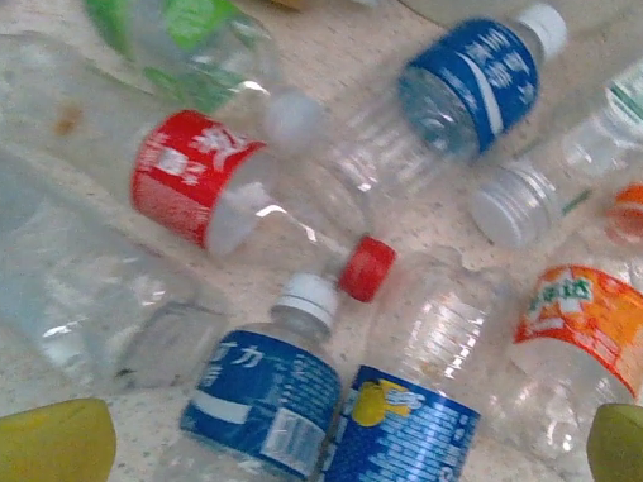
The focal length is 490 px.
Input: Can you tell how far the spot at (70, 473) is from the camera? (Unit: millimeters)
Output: Roughly 82 millimeters
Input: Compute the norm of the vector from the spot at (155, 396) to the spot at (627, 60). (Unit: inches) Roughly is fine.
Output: Roughly 12 inches
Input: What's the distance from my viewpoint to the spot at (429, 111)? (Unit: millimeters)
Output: Roughly 244 millimeters
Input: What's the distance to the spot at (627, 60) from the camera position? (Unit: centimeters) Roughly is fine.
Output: Roughly 24 centimeters
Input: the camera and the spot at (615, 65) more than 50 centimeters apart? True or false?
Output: False
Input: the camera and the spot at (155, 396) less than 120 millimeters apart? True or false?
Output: False
